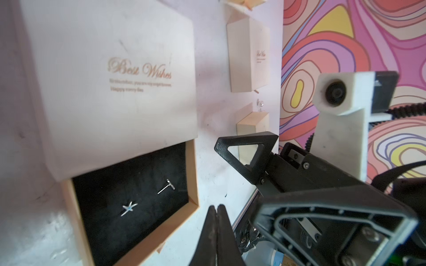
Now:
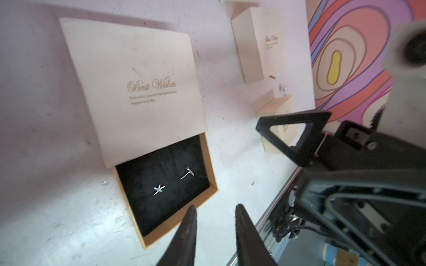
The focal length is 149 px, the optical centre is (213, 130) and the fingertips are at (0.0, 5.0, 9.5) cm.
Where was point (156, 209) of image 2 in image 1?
[121, 235]
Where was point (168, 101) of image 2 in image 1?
[159, 95]
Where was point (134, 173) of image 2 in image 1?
[97, 187]
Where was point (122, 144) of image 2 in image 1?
[88, 145]
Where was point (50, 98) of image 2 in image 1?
out of view
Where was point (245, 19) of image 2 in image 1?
[243, 28]
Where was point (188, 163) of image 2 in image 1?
[169, 174]
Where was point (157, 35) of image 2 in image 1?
[158, 9]
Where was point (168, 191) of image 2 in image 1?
[140, 209]
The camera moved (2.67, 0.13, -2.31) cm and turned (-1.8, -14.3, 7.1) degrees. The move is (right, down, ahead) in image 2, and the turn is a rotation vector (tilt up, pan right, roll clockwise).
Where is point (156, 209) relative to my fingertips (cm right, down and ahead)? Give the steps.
Same point in image 1: (121, 235)
Lens distortion: small
Without the rotation = (121, 235) rotated by (1.8, 14.3, -7.1) degrees = (179, 225)
Disparity in x = 179 - 156 = 23 px
Pixels from centre = 179 - 213 = -34 px
Depth = (focal length * move right - pixels from centre * move ahead) / disparity = (149 * 2.67 - (-34) * (-2.31)) / 23 = (397.83 - 78.54) / 23 = 319.29 / 23 = 13.9 cm
Right of the camera: about -5.4 cm
Down from the camera: about 6.9 cm
From the fingertips = (right, down, depth) - fingertips = (-5.4, 6.9, 13.9) - (0.0, 5.0, 9.5) = (-5.4, 1.9, 4.4) cm
Is that point where the fingertips would close? no
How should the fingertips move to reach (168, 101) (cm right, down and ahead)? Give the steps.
Same point in image 1: (159, 95)
Lens distortion: small
Without the rotation = (159, 95) rotated by (1.8, 14.3, -7.1) degrees = (194, 97)
Disparity in x = 194 - 168 = 26 px
Pixels from centre = 194 - 213 = -19 px
Depth = (focal length * move right - pixels from centre * move ahead) / disparity = (149 * 2.67 - (-19) * (-2.31)) / 26 = (397.83 - 43.89) / 26 = 353.94 / 26 = 13.6 cm
Right of the camera = (x - centre x) * depth / focal length = (168 - 213) * 13.6 / 149 = -4.1 cm
Down from the camera = (y - centre y) * depth / focal length = (101 - 130) * 13.6 / 149 = -2.6 cm
From the fingertips = (right, down, depth) - fingertips = (-4.1, -2.6, 13.6) - (0.0, 5.0, 9.5) = (-4.1, -7.6, 4.1) cm
Is that point where the fingertips would close? no
